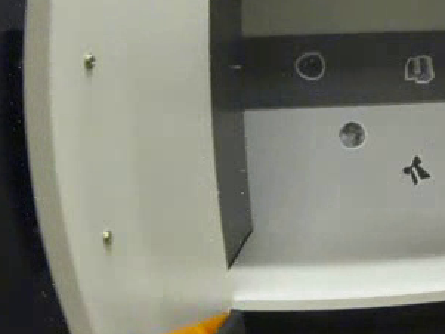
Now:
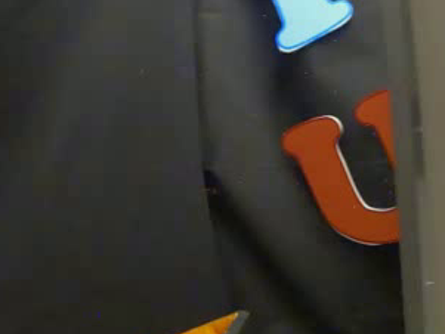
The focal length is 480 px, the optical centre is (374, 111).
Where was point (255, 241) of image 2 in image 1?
hidden
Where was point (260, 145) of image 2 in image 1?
hidden
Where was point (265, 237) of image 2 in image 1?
hidden
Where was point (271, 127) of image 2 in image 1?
hidden
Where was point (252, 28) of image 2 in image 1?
out of view
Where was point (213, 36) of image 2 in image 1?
out of view
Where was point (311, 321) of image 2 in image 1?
hidden
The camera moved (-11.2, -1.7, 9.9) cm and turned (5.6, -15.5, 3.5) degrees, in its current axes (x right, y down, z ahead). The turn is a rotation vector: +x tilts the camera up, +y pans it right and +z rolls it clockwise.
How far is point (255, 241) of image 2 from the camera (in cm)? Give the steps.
Same point in image 1: hidden, so can't triangulate
Estimated depth ≈ 95.7 cm
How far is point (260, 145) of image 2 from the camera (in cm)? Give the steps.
Same point in image 1: hidden, so can't triangulate
Estimated depth ≈ 96.8 cm
